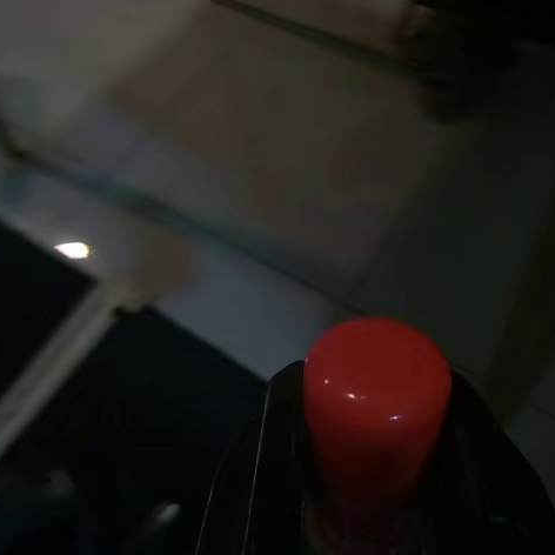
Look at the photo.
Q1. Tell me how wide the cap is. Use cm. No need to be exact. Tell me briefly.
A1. In reality, the cap is 2 centimeters wide.

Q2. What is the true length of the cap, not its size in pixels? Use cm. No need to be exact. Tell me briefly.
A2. The object referred to as the cap is roughly 3 centimeters long.

